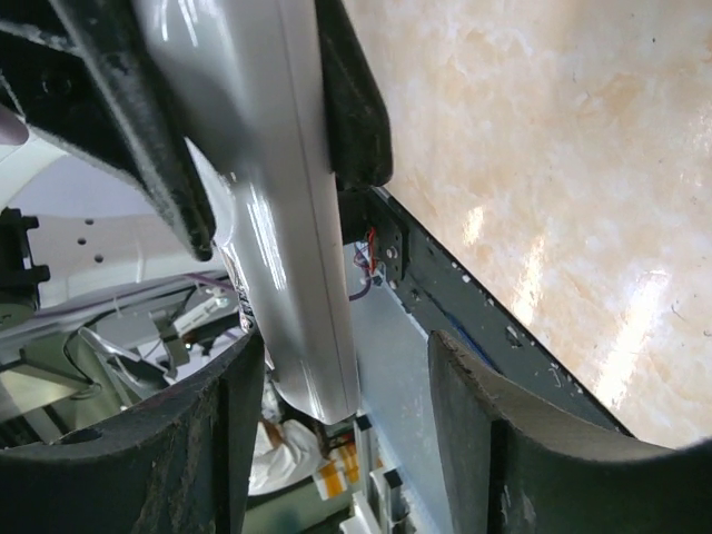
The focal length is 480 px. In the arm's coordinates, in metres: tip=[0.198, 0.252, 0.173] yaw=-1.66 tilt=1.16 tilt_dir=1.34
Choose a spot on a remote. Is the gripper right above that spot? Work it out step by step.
Remote: pixel (279, 200)
Going straight down, the gripper lands at: (710, 213)
Offset right in the image ≈ 0.024 m, ignoring height (the point only appears left of the landing spot because of the viewpoint)
Offset up in the image ≈ 0.071 m
Image right, in the arm's axes = (cos(yaw), sin(yaw)) = (cos(-1.66), sin(-1.66)) = (-0.089, -0.996)
Image up, in the arm's axes = (-sin(yaw), cos(yaw)) = (0.996, -0.089)
Move = offset right × image right + offset up × image up = 0.024 × (-0.089, -0.996) + 0.071 × (0.996, -0.089) = (0.069, -0.030) m
Target = tip + move = (0.198, 0.252) + (0.069, -0.030) = (0.267, 0.222) m
Length of the move = √(0.069² + (-0.030)²) = 0.075 m
Lined up (within 0.02 m)? 0.075 ≥ 0.02, so no
